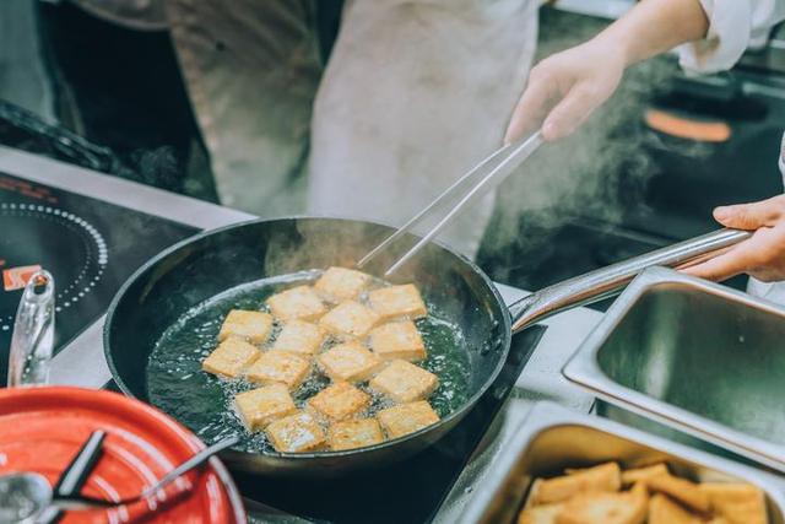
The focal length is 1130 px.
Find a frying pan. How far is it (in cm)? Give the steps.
Position in the image: (345, 247)
Edge pixels: (109, 320), (742, 237)
Span in the image = sqrt((742 - 109)**2 + (320 - 237)**2) = 638 px
Actual span ~ 51.2 cm
Depth = focal length * actual span / span in the image = 1130 * 51.2 / 638 = 90.7 cm
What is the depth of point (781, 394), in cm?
79.1
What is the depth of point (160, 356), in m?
0.865
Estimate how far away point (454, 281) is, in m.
0.932
